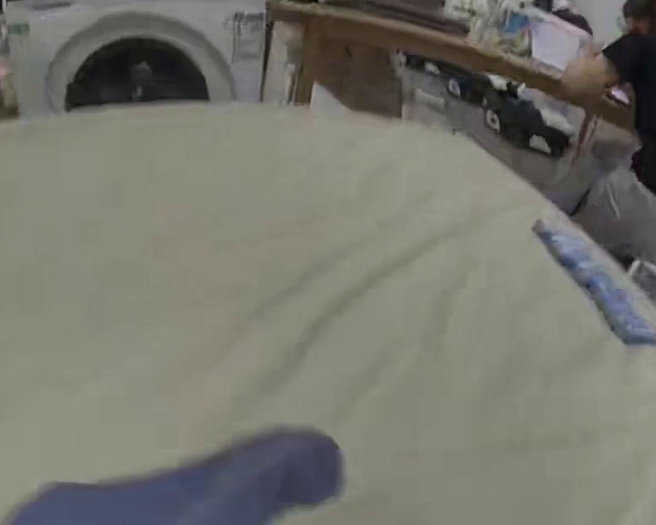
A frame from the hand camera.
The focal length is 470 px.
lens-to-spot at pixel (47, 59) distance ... 0.920 m
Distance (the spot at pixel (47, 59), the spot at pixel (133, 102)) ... 0.232 m
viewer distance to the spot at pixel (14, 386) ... 0.217 m
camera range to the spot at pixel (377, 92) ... 1.729 m
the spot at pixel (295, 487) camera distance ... 0.207 m
